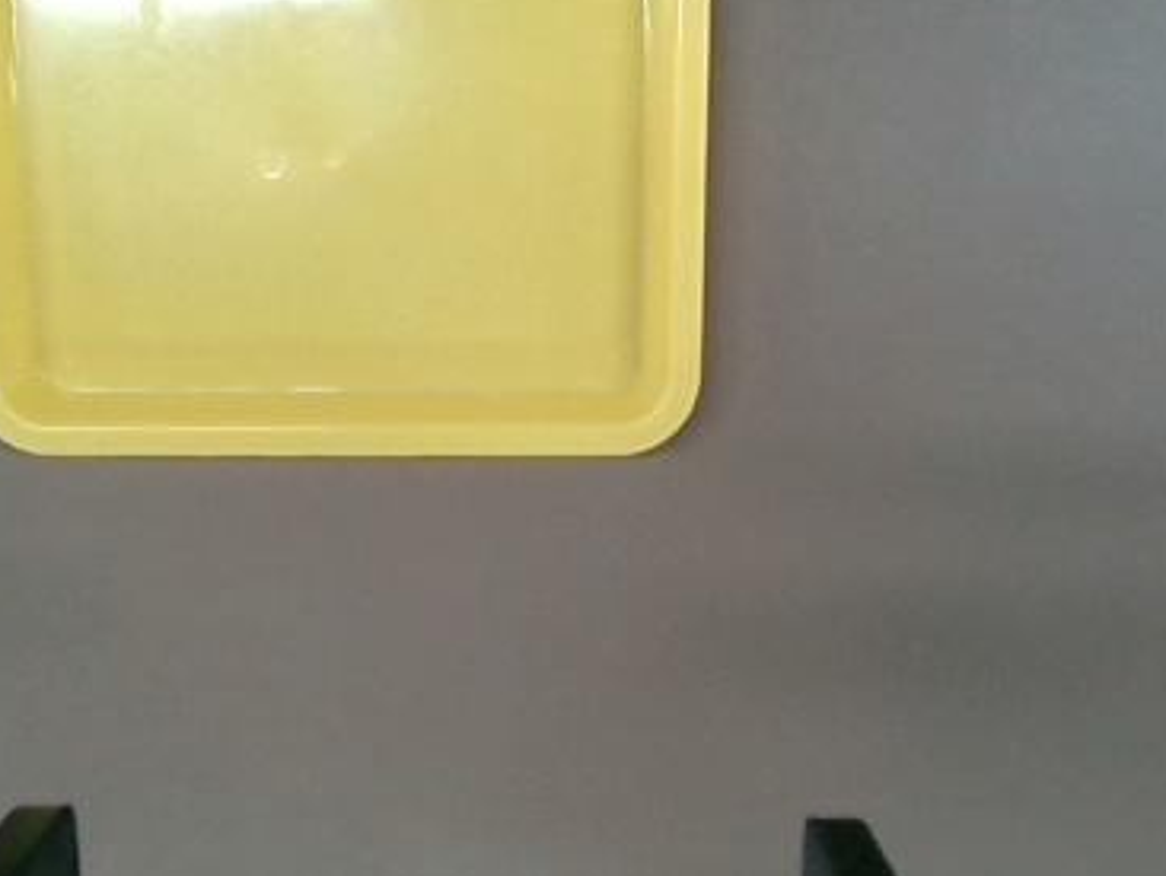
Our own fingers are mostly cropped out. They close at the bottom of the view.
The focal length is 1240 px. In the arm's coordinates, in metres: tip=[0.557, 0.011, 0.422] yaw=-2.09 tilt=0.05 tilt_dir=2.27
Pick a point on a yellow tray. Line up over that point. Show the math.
Yellow tray: at (323, 129)
Going straight down, the gripper lands at: (516, 371)
Gap right in the image ≈ -0.087 m
Gap up in the image ≈ 0.114 m
Image right, in the arm's axes = (cos(yaw), sin(yaw)) = (cos(-2.09), sin(-2.09)) = (-0.496, -0.868)
Image up, in the arm's axes = (-sin(yaw), cos(yaw)) = (0.868, -0.496)
Move = gap right * image right + gap up * image up = -0.087 * (-0.496, -0.868) + 0.114 * (0.868, -0.496) = (0.142, 0.019) m
Target = tip + move = (0.557, 0.011) + (0.142, 0.019) = (0.699, 0.030) m
Distance to move = sqrt(0.142^2 + 0.019^2) = 0.143 m
Lined up to begin with (within 0.02 m)? 0.143 >= 0.02, so no
